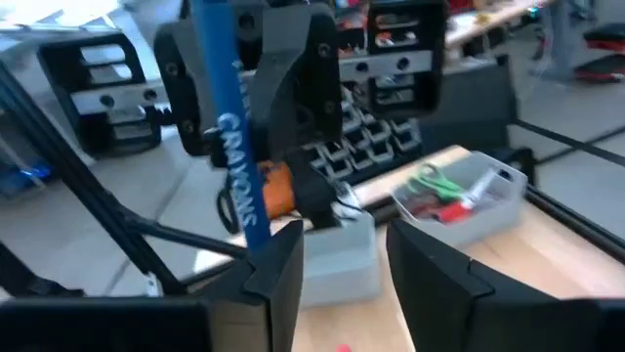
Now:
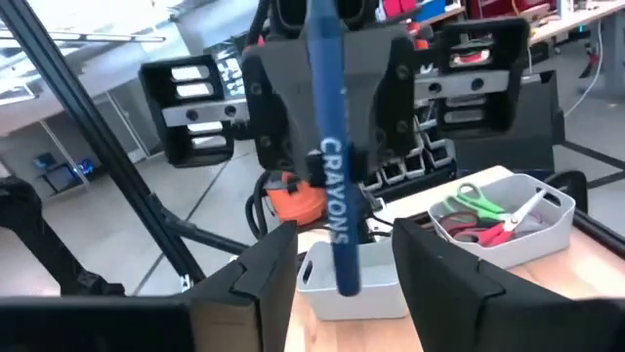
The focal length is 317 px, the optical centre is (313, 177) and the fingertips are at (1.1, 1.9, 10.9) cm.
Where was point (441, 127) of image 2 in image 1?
[375, 108]
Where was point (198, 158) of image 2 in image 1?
[120, 148]
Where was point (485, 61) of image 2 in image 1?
[412, 41]
